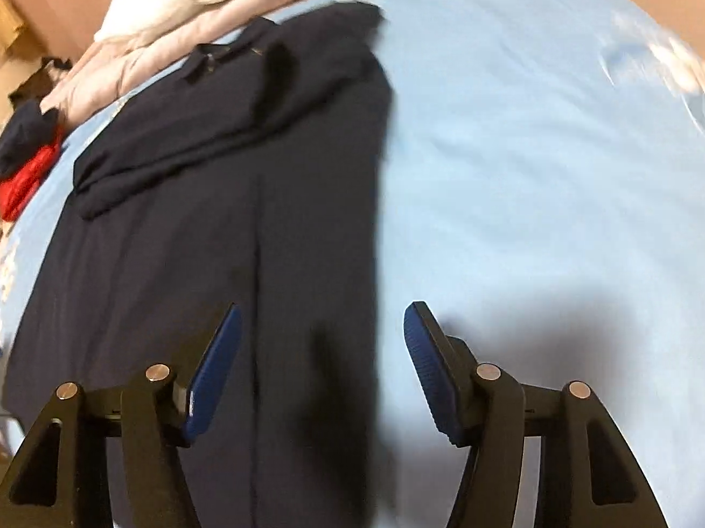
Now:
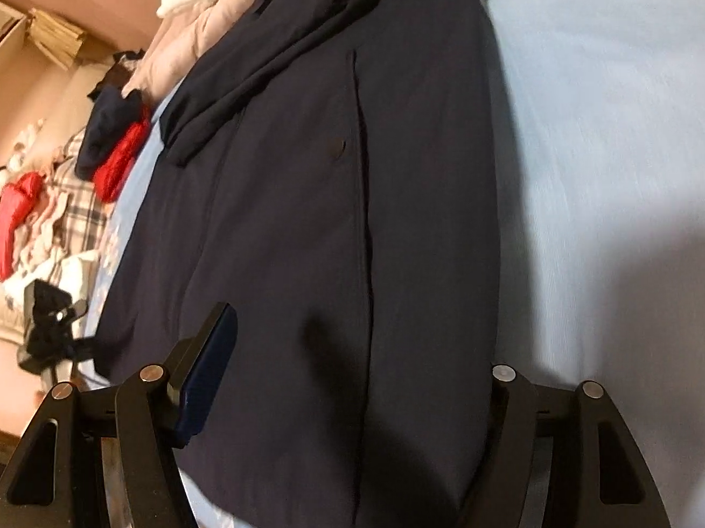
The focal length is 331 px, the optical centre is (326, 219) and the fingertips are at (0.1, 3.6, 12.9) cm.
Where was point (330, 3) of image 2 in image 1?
[253, 120]
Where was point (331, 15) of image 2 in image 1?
[253, 129]
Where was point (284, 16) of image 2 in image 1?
[210, 107]
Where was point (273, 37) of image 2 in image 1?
[196, 127]
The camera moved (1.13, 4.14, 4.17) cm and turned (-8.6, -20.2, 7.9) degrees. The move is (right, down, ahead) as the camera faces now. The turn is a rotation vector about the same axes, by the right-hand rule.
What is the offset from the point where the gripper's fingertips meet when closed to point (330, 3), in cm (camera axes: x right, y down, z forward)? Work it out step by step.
In image 1: (253, 120)
Lens distortion: too large to triangulate
Depth by eye ≈ 21.2 cm
Right of the camera ≈ 0.4 cm
Down from the camera ≈ -16.4 cm
From the fingertips = (right, down, depth) − fingertips = (0.4, -16.4, 21.2) − (0.1, 3.6, 12.9) = (0.3, -20.0, 8.3) cm
If I closed now, would that point be between the fingertips? no
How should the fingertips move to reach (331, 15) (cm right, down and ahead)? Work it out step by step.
In image 1: (253, 129)
Lens distortion: too large to triangulate
Depth by eye ≈ 21.5 cm
Right of the camera ≈ 0.4 cm
Down from the camera ≈ -15.4 cm
From the fingertips = (right, down, depth) − fingertips = (0.4, -15.4, 21.5) − (0.1, 3.6, 12.9) = (0.3, -19.0, 8.6) cm
If I closed now, would that point be between the fingertips? no
